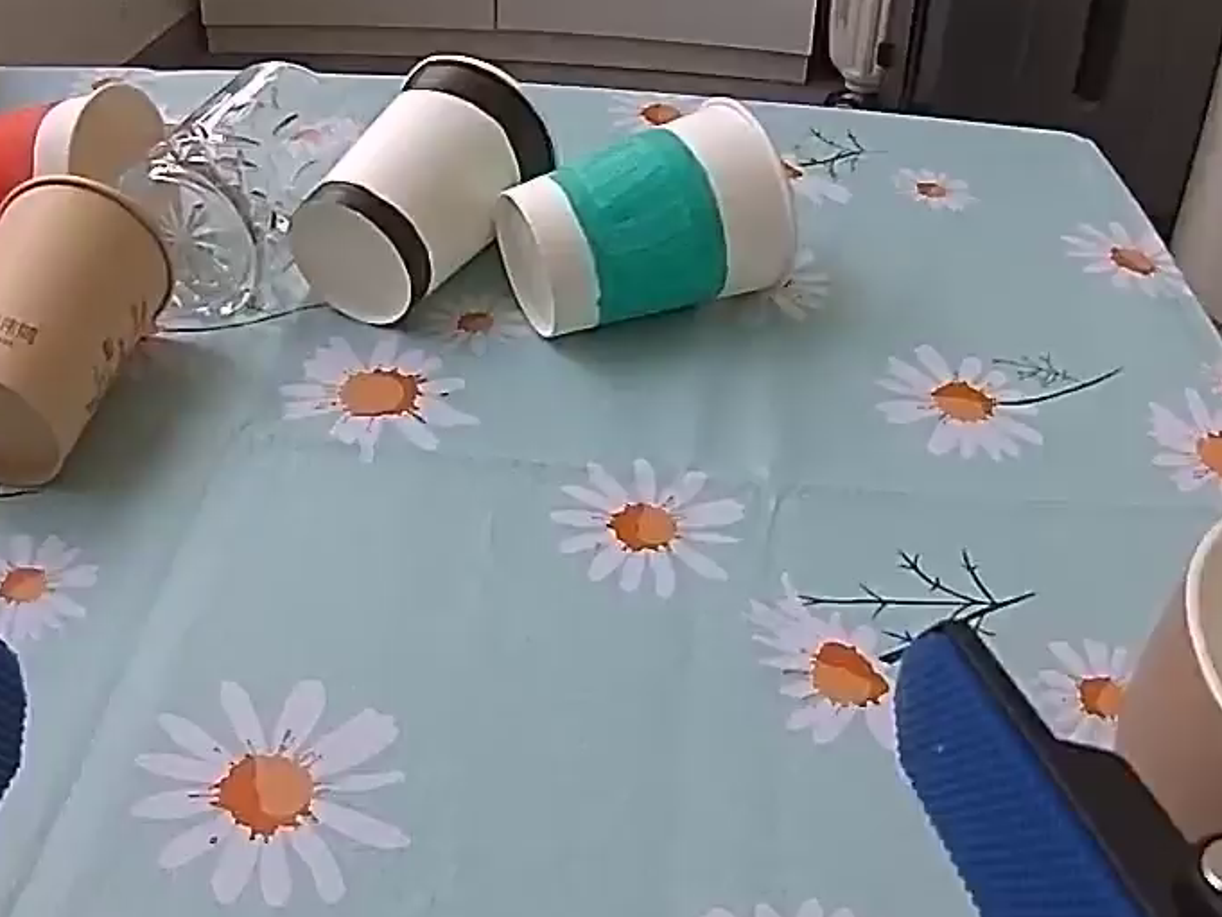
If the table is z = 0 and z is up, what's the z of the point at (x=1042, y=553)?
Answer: 0.0 centimetres
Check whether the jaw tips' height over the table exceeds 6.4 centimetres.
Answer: yes
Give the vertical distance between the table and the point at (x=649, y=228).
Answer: 4.6 centimetres
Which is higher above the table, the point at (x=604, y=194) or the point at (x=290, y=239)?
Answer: the point at (x=604, y=194)
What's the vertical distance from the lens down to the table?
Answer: 23.1 centimetres
